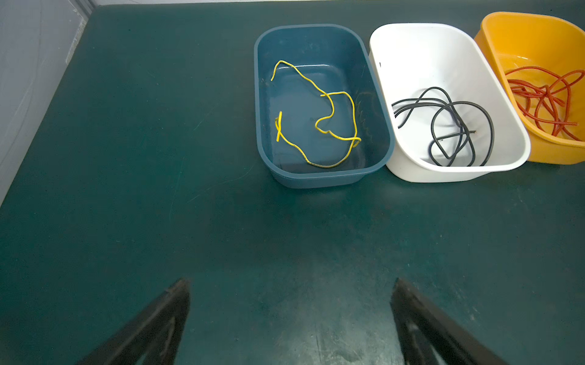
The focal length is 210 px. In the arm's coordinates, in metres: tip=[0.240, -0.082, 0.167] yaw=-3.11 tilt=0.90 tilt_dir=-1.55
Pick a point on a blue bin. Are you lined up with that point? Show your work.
Blue bin: pixel (324, 48)
Going straight down, the gripper lands at: (284, 284)
Offset right in the picture ≈ 0.066 m
Offset up in the picture ≈ 0.337 m
Picture right, in the arm's axes = (cos(yaw), sin(yaw)) = (cos(-3.11), sin(-3.11)) = (-1.000, -0.032)
Picture up, in the arm's axes = (-sin(yaw), cos(yaw)) = (0.032, -1.000)
Move = offset right × picture right + offset up × picture up = 0.066 × (-1.000, -0.032) + 0.337 × (0.032, -1.000) = (-0.055, -0.339) m
Target = tip + move = (0.240, -0.082) + (-0.055, -0.339) = (0.185, -0.421) m
Length of the move = √((-0.055)² + (-0.339)²) = 0.343 m
Lined up (within 0.02 m)? 0.343 ≥ 0.02, so no
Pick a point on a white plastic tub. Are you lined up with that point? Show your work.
White plastic tub: pixel (421, 56)
Going straight down, the gripper lands at: (284, 284)
Offset right in the picture ≈ 0.242 m
Offset up in the picture ≈ 0.340 m
Picture right, in the arm's axes = (cos(yaw), sin(yaw)) = (cos(-3.11), sin(-3.11)) = (-1.000, -0.032)
Picture up, in the arm's axes = (-sin(yaw), cos(yaw)) = (0.032, -1.000)
Move = offset right × picture right + offset up × picture up = 0.242 × (-1.000, -0.032) + 0.340 × (0.032, -1.000) = (-0.231, -0.348) m
Target = tip + move = (0.240, -0.082) + (-0.231, -0.348) = (0.009, -0.430) m
Length of the move = √((-0.231)² + (-0.348)²) = 0.418 m
Lined up (within 0.02 m)? 0.418 ≥ 0.02, so no
